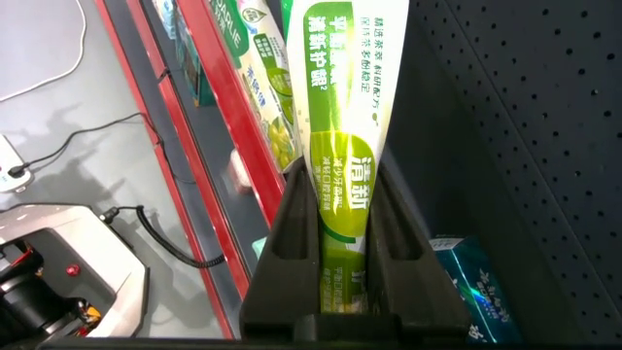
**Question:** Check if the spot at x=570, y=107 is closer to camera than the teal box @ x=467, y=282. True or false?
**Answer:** False.

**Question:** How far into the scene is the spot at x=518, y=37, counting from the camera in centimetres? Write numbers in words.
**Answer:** Thirty-eight centimetres.

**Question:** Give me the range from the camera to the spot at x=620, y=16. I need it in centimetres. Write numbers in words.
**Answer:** Thirty centimetres.

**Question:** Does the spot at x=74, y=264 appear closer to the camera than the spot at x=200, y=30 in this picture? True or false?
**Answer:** False.

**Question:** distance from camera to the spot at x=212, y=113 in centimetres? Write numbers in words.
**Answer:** Seventy-five centimetres.

